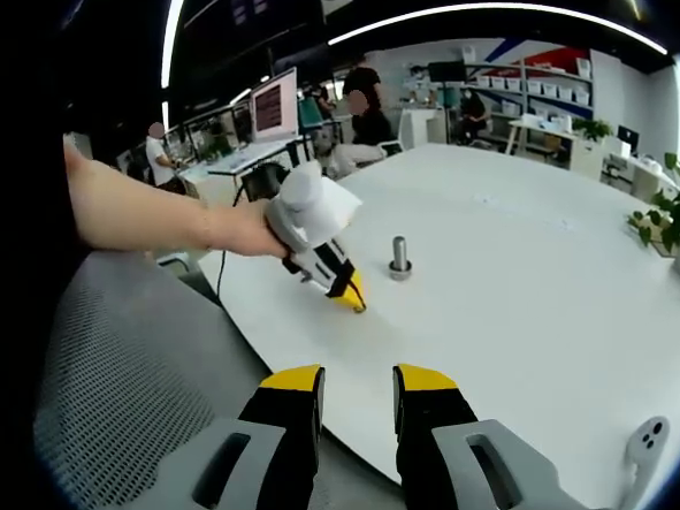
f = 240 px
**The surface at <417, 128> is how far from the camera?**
3384 millimetres

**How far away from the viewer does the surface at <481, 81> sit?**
3620 millimetres

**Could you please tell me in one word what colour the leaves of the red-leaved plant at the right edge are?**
Green

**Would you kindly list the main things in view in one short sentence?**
There is a white table with an upright metal bolt-like piece, a hand-held gripper in someone's hand, a white controller, plants, a monitor, shelves with bins, and people in the background.

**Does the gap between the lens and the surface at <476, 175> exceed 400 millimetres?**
Yes

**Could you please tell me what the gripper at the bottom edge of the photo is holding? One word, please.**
Nothing

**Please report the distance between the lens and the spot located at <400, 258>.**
356 millimetres

